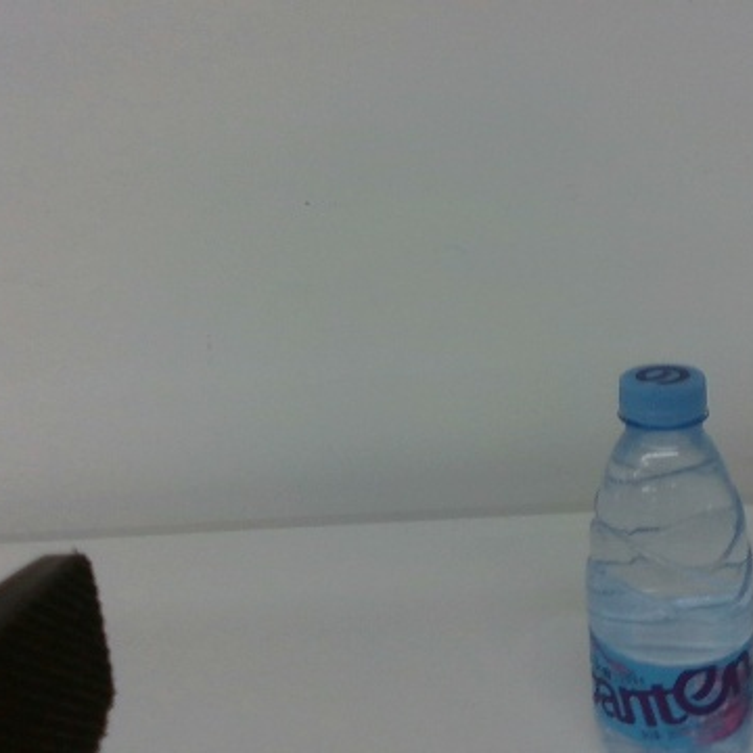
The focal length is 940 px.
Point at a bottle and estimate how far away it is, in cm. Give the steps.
Position in the image: (672, 605)
Endpoints: (590, 558), (751, 558)
Size in the image = 751 − 590 = 161 px
Real size ≈ 5.9 cm
Distance = focal length × real size ÷ size in the image = 940 × 5.9 ÷ 161 = 34.4 cm
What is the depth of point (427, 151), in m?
0.585
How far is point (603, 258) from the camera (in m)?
0.602
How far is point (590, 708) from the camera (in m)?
0.429
